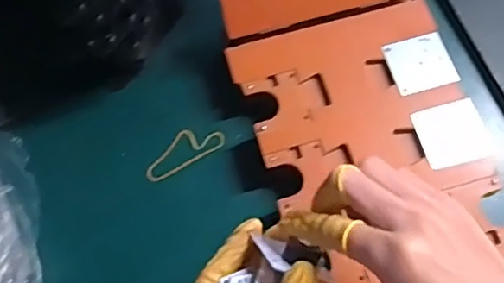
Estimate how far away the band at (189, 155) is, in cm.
48.3
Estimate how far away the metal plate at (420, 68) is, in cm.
47.2
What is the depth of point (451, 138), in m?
0.441
